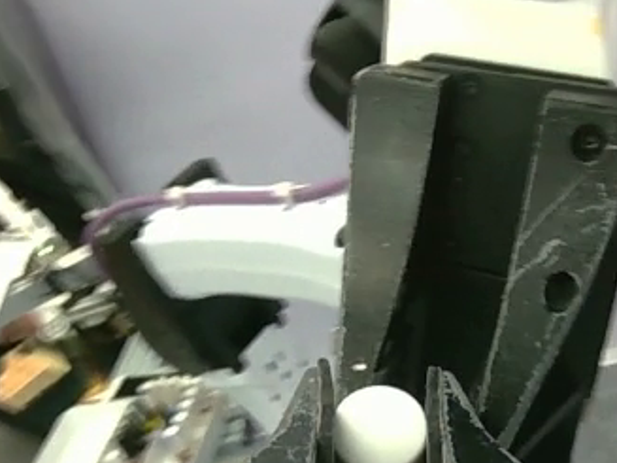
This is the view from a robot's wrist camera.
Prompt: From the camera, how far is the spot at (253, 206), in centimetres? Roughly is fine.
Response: The camera is 43 centimetres from the spot at (253, 206).

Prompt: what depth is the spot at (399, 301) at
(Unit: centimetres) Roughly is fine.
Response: 17 centimetres or so.

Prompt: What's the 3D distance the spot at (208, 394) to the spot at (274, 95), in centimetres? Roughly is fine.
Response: 45 centimetres

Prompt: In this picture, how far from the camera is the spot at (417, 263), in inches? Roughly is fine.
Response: It's roughly 7 inches from the lens.

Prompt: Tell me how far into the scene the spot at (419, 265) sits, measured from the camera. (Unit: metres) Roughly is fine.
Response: The camera is 0.18 metres from the spot at (419, 265).

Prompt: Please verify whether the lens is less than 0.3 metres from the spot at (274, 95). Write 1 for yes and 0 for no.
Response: 0

